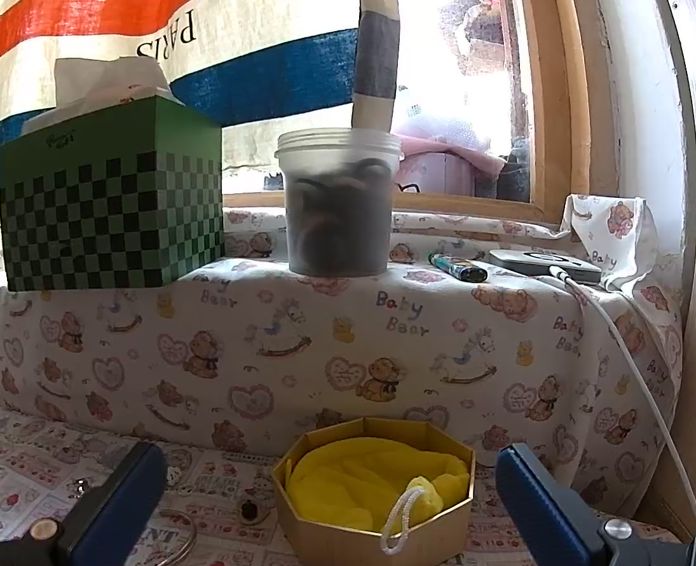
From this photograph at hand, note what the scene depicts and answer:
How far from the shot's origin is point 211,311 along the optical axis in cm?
26.5

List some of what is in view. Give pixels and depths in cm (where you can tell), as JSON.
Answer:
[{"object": "small dark ring", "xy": [250, 511]}, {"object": "octagonal cardboard box", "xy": [375, 540], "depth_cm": 15.3}, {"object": "bangle", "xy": [173, 546]}]

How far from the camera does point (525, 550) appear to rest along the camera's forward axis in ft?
0.598

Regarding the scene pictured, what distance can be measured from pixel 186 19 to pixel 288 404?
1.180 ft

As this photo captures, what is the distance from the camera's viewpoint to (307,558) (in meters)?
0.169

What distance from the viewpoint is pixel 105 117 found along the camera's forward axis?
0.704 ft

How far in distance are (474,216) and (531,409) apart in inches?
7.94

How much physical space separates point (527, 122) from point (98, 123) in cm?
43.4

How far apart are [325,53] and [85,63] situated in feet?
0.720

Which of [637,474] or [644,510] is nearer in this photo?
[644,510]

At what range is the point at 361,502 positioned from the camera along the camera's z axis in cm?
21.0

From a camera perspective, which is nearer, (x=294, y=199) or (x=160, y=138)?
(x=160, y=138)

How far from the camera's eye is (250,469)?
26.2cm

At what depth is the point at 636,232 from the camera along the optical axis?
0.264 meters

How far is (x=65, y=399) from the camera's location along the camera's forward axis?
28.6 centimetres

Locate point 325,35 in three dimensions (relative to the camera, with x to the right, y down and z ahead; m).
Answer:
(-0.015, -0.192, 0.257)

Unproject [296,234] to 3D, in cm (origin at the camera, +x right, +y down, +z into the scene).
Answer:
(-3.7, -3.5, 28.0)
